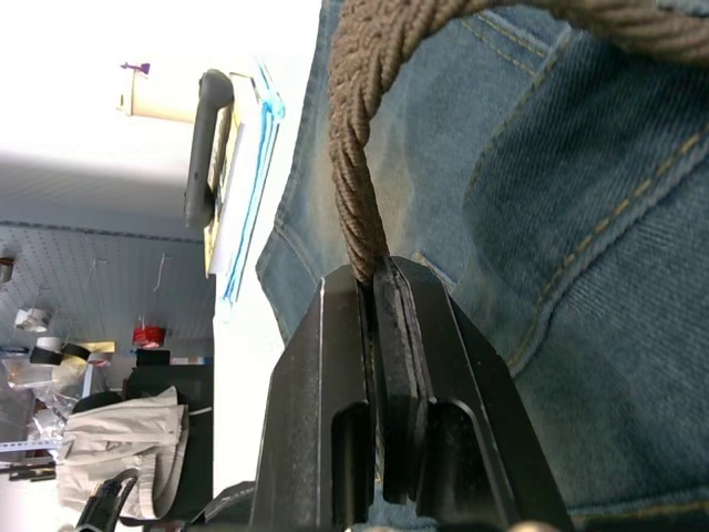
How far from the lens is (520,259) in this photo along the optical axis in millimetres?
110

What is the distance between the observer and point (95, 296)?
1090 millimetres

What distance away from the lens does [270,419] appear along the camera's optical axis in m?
0.061

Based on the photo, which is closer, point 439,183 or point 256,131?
point 439,183

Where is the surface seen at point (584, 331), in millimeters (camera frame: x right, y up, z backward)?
(52, -16, -97)

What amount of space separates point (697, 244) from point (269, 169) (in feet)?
1.510

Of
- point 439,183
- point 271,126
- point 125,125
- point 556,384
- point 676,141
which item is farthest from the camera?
point 125,125

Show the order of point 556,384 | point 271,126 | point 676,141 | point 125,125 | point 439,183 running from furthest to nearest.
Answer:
point 125,125 → point 271,126 → point 439,183 → point 556,384 → point 676,141

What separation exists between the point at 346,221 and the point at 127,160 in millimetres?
970

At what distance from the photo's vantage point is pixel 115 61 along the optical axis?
0.713 m

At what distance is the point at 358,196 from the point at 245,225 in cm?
49.7

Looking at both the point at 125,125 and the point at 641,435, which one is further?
the point at 125,125

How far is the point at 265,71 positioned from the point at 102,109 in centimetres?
38.1

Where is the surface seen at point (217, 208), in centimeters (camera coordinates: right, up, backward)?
(-18.7, 7.3, -59.6)

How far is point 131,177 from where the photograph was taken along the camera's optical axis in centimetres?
93.7

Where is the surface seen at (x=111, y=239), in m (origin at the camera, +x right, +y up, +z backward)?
(-0.513, 0.047, -0.913)

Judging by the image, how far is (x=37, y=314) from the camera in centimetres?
110.7

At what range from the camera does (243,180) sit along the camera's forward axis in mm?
528

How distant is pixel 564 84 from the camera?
0.092 metres

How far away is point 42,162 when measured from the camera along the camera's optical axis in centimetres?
88.5

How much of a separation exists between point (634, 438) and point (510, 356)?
1.35 inches

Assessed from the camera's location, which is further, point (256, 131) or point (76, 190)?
point (76, 190)

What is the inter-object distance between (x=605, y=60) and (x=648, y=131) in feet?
0.054
